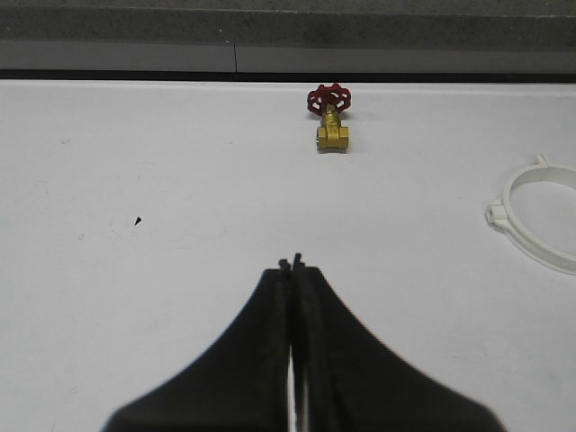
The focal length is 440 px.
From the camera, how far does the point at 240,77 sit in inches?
22.73

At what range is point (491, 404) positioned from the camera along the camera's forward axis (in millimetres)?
322

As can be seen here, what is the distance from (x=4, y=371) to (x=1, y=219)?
15.4 cm

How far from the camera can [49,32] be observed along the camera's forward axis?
1.697 ft

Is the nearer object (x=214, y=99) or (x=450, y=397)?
(x=450, y=397)

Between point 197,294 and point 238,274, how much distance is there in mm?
38

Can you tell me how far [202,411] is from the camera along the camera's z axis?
0.193 ft

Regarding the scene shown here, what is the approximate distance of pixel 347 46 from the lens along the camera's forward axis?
54.0 centimetres

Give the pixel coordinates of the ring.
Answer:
(540, 217)

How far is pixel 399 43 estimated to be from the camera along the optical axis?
0.536 m

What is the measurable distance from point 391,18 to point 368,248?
0.272 metres

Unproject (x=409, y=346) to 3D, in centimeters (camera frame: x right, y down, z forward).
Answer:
(9.5, 11.9, 34.9)

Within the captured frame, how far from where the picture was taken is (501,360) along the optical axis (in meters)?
0.343

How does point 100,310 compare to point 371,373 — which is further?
point 100,310

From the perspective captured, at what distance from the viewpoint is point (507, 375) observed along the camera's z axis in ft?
1.100

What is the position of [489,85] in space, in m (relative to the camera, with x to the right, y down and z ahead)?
(0.261, -0.145, 0.580)

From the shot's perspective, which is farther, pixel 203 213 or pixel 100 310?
pixel 203 213

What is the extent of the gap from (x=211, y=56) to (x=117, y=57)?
0.384 ft
